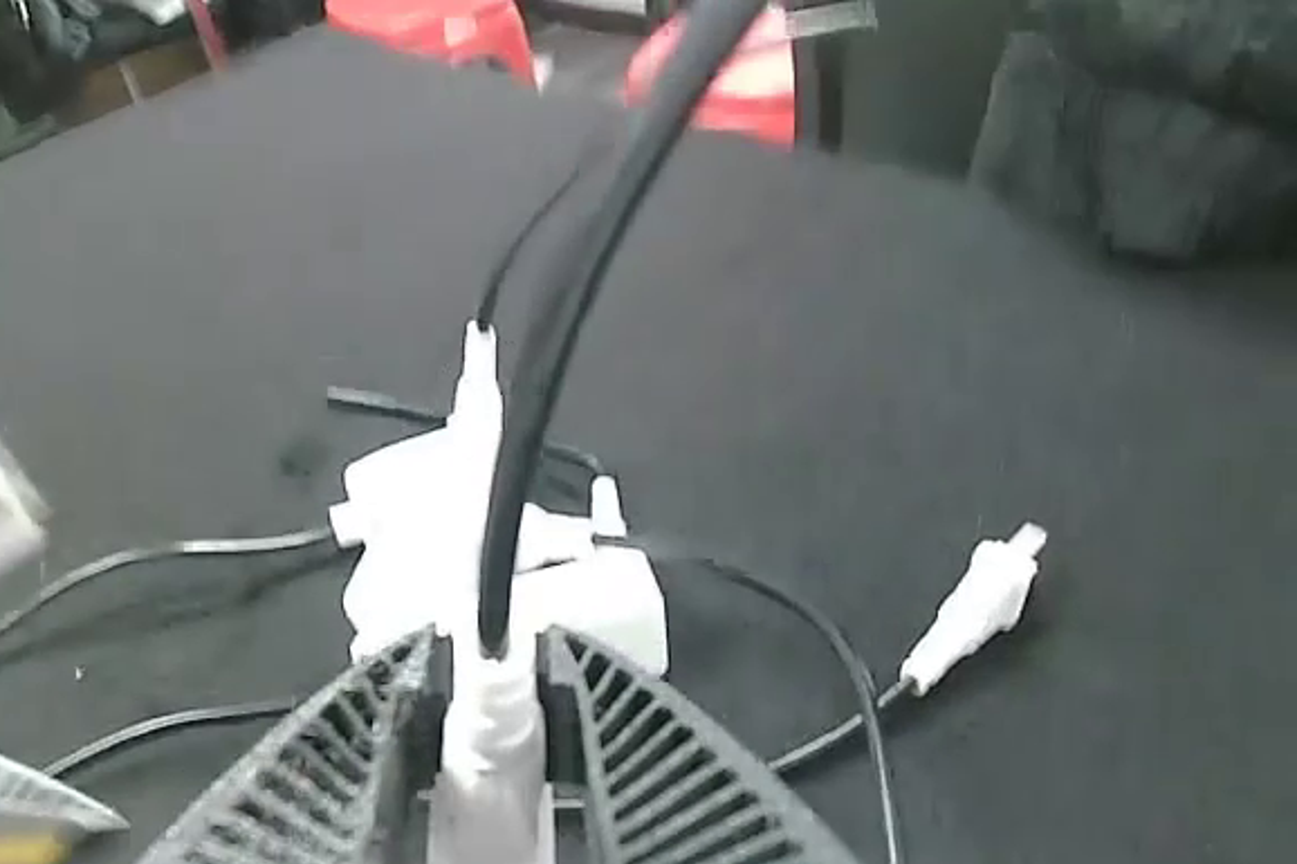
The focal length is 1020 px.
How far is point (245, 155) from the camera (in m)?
0.533
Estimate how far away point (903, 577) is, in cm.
27.7
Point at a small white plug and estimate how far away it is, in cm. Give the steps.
Location: (986, 604)
Edges: (950, 593), (1009, 630)
Span in the image = √((1009 - 950)² + (630 - 593)²) = 70 px
Real span ≈ 1.7 cm
Distance = focal length · real span / span in the image = 1020 · 1.7 / 70 = 24.8 cm
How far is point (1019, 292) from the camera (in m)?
0.365
